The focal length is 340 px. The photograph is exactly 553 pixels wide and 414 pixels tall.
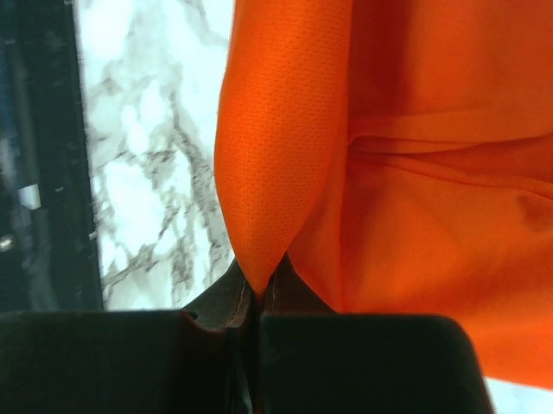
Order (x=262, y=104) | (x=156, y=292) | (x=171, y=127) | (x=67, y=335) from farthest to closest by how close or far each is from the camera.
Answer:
(x=156, y=292)
(x=171, y=127)
(x=262, y=104)
(x=67, y=335)

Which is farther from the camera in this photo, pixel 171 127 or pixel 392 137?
pixel 171 127

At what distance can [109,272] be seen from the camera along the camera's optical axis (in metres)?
0.22

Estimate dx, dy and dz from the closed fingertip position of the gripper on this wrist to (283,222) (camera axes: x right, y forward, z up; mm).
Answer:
(7, -53, 16)

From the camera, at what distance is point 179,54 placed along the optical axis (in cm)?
17.5

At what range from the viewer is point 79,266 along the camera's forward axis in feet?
0.76

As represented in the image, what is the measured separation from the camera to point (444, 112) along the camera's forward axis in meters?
0.14

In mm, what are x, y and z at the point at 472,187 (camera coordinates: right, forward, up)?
(79, 138, 9)

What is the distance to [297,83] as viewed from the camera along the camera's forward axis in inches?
3.38

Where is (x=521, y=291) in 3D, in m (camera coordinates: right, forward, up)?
(0.097, 0.134, -0.033)

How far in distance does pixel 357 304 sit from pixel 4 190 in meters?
0.24

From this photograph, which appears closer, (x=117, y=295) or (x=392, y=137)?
(x=392, y=137)

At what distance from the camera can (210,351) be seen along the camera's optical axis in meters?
0.04

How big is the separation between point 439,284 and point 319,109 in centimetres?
10.0

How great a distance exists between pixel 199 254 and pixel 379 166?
0.11m

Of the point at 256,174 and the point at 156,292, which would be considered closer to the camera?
the point at 256,174

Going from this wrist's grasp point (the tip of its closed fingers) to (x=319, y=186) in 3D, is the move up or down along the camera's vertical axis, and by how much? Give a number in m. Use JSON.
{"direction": "up", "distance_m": 0.026}

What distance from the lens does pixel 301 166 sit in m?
0.09

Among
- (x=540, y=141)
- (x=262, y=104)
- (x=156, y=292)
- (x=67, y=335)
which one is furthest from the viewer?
(x=156, y=292)

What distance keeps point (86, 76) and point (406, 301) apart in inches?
8.30

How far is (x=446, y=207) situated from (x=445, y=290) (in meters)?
0.04

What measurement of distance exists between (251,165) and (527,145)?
0.368 feet

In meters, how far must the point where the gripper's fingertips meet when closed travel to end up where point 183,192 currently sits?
0.07

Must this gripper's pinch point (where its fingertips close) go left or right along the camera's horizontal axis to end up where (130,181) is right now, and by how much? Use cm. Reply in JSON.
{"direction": "left", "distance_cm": 8.2}

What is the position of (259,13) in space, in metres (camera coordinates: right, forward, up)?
(-0.005, 0.086, 0.050)

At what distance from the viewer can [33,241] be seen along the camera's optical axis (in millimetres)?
237

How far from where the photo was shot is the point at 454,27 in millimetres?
128
